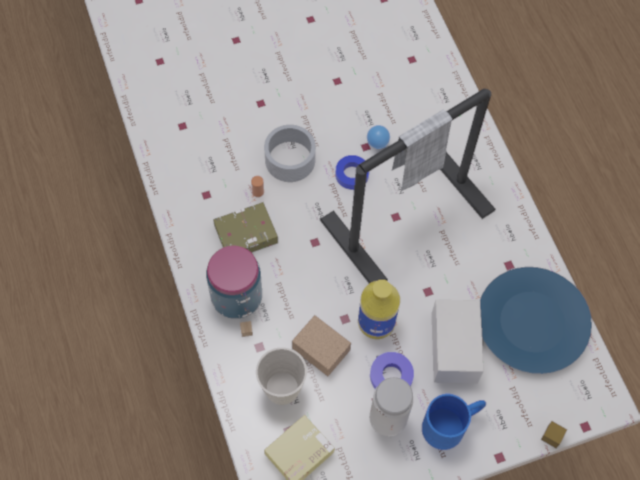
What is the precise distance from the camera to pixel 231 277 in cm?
165.4

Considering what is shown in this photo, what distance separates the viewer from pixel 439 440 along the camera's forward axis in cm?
161.2

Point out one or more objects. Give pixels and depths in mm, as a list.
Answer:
- plate (535, 320): 1749 mm

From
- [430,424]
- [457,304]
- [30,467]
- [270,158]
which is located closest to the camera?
[430,424]

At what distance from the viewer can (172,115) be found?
6.285 feet

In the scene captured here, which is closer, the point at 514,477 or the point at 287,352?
the point at 287,352

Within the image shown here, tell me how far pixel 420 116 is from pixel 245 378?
0.59 metres

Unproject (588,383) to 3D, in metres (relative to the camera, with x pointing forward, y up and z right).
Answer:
(1.707, -0.235, 0.439)

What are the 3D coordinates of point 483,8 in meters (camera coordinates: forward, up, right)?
(3.104, 0.688, 0.486)

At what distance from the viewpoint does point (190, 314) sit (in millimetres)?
1748

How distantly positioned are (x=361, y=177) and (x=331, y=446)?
0.42m

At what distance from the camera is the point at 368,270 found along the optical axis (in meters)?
1.77

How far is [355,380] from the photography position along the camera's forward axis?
5.588 ft

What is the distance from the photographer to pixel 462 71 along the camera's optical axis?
6.454 feet

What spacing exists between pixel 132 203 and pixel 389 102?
1.09 metres

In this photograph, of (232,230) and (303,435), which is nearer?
(303,435)

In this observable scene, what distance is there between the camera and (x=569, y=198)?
9.295 feet

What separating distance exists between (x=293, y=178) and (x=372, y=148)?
159 millimetres
